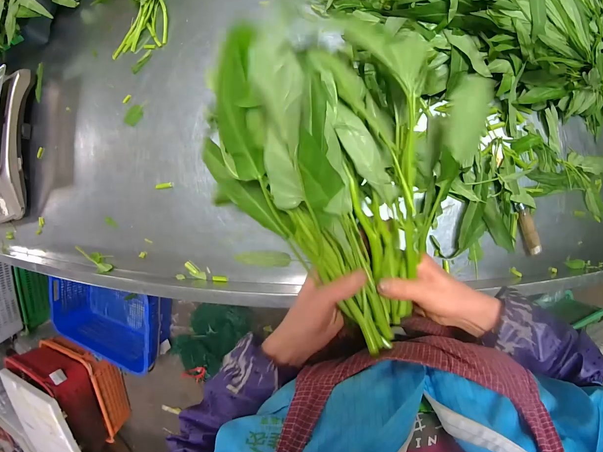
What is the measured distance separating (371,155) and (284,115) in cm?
8.9

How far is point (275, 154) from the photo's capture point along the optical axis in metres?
0.211

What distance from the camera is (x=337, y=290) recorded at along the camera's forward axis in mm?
274

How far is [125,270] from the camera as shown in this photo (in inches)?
18.04

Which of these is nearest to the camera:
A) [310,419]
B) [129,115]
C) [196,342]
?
[310,419]

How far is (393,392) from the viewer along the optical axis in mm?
209

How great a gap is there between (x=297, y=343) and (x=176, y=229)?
27.3cm

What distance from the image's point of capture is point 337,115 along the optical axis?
243 millimetres

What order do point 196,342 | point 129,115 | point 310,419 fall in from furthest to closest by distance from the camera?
point 196,342, point 129,115, point 310,419

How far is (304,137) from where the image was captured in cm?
22.2

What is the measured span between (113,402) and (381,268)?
1572 millimetres

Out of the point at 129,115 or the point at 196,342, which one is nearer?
the point at 129,115

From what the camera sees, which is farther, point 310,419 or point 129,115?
point 129,115

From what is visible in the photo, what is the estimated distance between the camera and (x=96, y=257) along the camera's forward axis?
1.499 feet

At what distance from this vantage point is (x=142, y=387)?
126.4cm

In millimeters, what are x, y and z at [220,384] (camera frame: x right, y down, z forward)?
(-83, 167, 280)

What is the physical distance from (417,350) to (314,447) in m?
0.136

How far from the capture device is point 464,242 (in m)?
0.406

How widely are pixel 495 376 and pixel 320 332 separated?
0.173 m

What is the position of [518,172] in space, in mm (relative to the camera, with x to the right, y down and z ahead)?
(356, -81, 400)

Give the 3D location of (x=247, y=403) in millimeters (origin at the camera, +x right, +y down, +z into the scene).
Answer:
(-53, 180, 266)

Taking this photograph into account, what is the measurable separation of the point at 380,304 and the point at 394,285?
23mm
